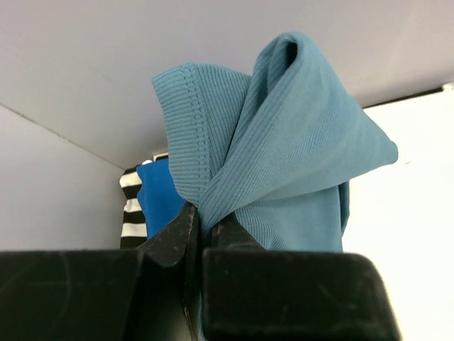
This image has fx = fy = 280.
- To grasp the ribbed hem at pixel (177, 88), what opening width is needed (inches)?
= 0.7
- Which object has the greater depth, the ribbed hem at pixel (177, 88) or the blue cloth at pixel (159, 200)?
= blue cloth
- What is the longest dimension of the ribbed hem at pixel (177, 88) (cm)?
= 5.3
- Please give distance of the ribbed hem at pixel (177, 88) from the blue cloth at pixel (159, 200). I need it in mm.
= 224
